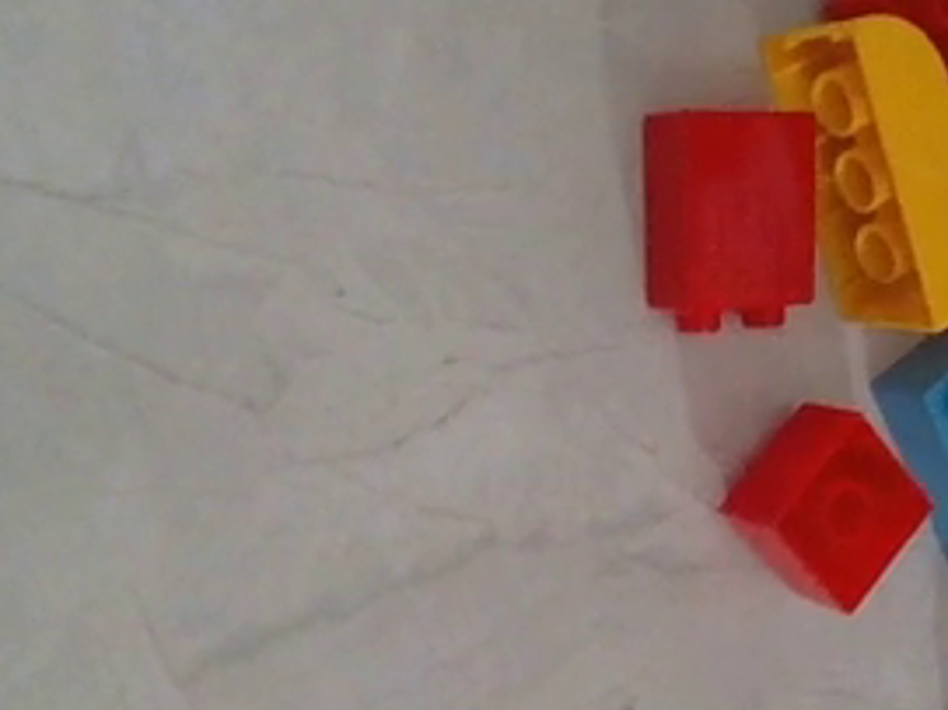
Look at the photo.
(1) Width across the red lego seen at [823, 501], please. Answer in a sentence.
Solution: Measured across, the red lego seen at [823, 501] comes to 38 millimeters.
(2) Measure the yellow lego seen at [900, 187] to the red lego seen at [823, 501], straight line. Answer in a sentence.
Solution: The Euclidean distance from the yellow lego seen at [900, 187] to the red lego seen at [823, 501] measures 65 millimeters.
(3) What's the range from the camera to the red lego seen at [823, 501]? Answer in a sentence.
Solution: The red lego seen at [823, 501] has a depth from the camera of 287 millimeters.
